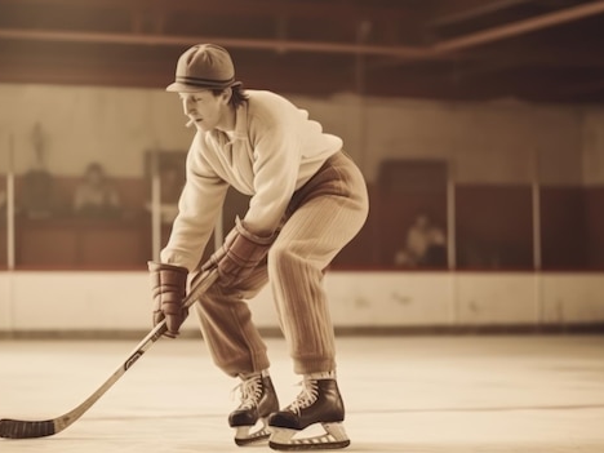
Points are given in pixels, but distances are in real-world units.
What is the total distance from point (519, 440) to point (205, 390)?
9.33 feet

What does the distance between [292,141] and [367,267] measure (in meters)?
9.54

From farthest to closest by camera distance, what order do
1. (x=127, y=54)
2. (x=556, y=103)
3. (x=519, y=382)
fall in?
(x=556, y=103), (x=127, y=54), (x=519, y=382)

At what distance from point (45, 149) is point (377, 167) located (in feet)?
14.8

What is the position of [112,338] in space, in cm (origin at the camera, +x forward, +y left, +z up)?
(1323, 190, -113)

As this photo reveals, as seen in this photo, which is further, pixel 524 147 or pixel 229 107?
pixel 524 147

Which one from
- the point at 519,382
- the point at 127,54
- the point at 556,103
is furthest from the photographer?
the point at 556,103

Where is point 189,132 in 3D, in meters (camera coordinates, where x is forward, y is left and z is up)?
(17.26, 1.48, 1.23)

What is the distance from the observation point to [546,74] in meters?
18.2

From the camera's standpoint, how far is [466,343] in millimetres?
12502

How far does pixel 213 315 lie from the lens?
15.6 ft

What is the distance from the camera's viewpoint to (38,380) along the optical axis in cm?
809

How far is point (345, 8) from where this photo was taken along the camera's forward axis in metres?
13.5

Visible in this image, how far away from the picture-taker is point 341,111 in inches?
697

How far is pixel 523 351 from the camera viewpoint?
11.2 metres

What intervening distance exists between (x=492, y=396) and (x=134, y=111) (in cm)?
1094

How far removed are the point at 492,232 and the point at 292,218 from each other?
14416 millimetres

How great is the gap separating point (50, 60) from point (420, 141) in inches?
207

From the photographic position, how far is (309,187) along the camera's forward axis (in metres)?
4.73

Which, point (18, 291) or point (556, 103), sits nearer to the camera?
point (18, 291)

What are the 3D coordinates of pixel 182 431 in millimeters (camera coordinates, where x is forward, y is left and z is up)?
(5146, 466, -801)

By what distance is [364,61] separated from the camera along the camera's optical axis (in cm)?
1686

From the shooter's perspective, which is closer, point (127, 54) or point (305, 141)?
point (305, 141)
